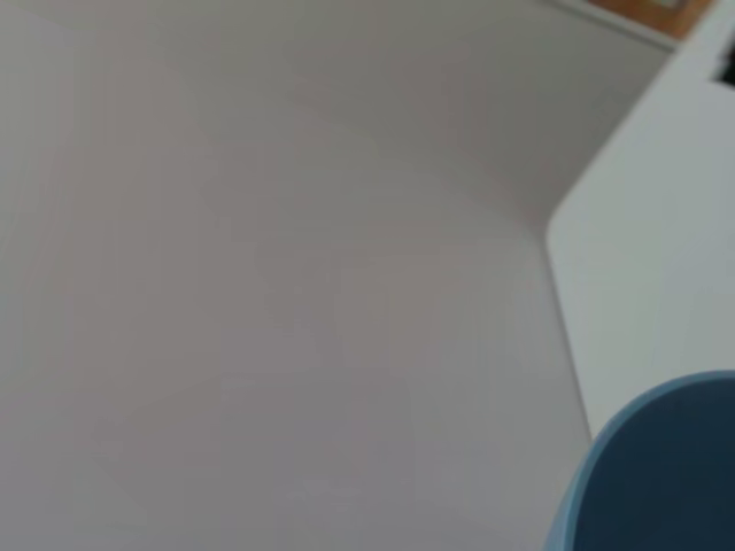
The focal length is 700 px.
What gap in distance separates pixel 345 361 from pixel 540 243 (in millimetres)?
291

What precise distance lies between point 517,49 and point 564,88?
0.094 meters

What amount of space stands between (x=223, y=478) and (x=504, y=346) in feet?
0.885

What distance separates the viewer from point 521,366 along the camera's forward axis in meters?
0.575

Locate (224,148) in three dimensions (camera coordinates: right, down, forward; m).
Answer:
(-0.120, -0.116, 0.623)

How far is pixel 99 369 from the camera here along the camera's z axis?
429 mm

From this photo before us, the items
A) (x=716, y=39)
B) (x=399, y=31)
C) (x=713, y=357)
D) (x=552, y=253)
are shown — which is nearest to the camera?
(x=713, y=357)

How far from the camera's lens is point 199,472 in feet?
1.348

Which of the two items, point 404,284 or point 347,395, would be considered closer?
point 347,395

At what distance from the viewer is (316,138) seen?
27.06 inches

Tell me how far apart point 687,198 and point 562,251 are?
16.5 cm

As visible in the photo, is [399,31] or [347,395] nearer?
[347,395]

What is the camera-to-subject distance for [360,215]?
63.0 cm

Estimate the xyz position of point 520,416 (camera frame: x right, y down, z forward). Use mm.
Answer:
(123, 105, 537)

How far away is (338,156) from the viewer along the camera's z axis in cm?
67.9

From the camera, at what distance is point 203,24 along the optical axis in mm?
750

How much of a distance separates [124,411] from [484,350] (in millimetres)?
286

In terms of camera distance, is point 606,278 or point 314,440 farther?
point 606,278

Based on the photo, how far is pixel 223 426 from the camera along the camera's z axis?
43.7cm

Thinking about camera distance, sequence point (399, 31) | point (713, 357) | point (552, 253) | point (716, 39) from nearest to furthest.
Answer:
point (713, 357) < point (716, 39) < point (552, 253) < point (399, 31)

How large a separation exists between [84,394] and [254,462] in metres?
0.108

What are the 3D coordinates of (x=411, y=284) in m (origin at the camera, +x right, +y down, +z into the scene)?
(0.044, 0.005, 0.592)

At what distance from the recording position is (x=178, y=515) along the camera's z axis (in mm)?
389
